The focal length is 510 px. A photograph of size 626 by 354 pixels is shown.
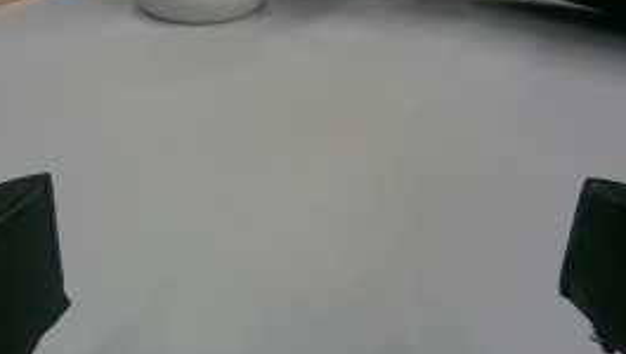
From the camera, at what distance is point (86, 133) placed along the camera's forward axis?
0.284 metres

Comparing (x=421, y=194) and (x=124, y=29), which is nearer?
(x=421, y=194)

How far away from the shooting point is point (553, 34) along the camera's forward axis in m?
0.442

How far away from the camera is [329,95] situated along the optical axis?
1.108ft

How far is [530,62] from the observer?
1.297ft

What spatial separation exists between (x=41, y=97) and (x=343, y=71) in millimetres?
203

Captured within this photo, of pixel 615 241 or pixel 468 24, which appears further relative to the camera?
pixel 468 24

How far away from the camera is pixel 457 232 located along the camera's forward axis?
243mm

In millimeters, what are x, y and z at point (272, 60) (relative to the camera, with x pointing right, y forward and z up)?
(-30, 373, 85)

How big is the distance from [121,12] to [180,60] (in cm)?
11.2

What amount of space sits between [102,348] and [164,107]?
17.1cm

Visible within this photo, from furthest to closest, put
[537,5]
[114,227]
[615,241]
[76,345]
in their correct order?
1. [537,5]
2. [114,227]
3. [76,345]
4. [615,241]

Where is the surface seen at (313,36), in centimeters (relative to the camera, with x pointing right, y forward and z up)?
(-0.1, 41.3, 11.3)

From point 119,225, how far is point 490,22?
1.198 ft

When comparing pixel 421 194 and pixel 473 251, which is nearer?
pixel 473 251

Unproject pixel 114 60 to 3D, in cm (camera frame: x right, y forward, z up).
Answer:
(-14.5, 36.0, 8.5)

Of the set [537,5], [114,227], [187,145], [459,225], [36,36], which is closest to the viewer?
[114,227]

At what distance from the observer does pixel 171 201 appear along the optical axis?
0.799 feet

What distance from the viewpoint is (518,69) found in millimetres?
385

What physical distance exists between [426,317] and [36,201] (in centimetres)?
16.0

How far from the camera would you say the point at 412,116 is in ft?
1.058

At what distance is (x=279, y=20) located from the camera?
43.7cm

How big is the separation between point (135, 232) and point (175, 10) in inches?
9.74
